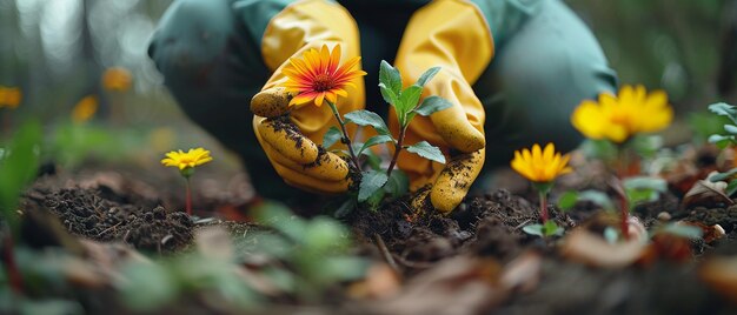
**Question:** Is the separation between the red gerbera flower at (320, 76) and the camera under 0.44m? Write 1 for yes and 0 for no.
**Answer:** 0

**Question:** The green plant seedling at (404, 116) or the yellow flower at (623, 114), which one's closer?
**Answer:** The yellow flower is the nearer one.

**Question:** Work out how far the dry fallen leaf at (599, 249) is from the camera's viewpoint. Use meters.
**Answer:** Maybe 0.757m.

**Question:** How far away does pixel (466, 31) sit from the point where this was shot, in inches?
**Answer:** The depth is 44.9in.

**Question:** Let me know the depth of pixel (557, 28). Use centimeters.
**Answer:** Close to 127.7cm.

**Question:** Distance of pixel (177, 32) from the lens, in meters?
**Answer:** Around 1.274m.

